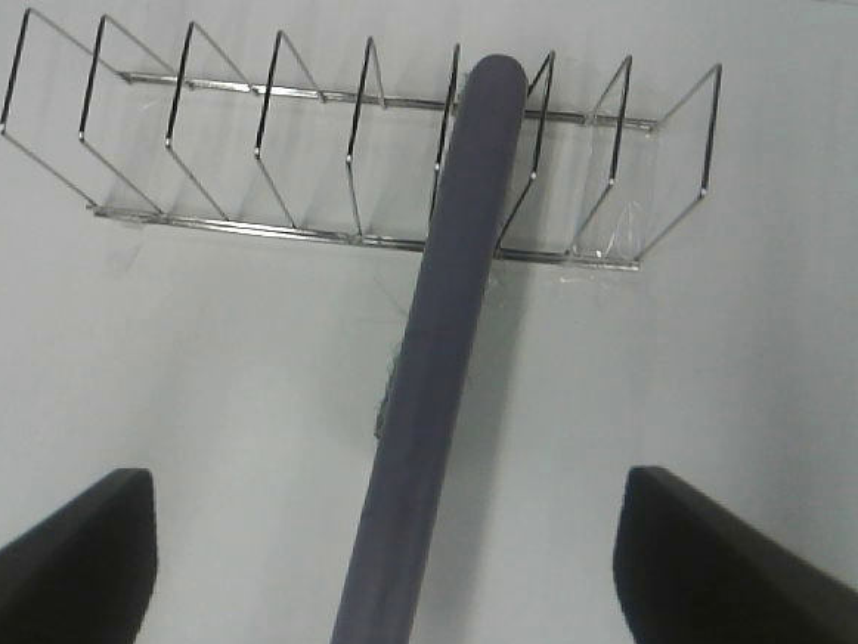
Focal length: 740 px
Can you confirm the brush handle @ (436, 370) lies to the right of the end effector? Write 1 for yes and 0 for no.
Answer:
1
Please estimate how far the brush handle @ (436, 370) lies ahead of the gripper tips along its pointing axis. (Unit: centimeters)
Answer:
15.7 cm
